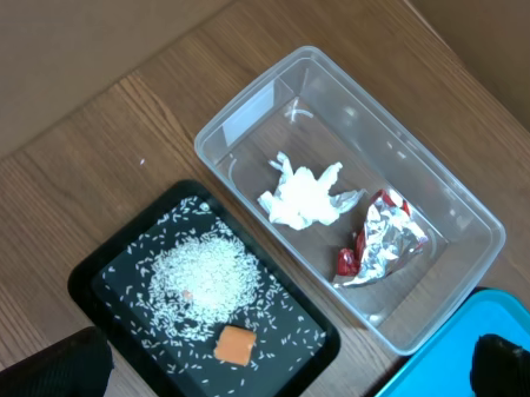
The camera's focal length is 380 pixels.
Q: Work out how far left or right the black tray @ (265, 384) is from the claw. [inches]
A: That's 1.2 in to the left.
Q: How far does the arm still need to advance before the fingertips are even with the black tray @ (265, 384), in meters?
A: Around 0.243 m to go.
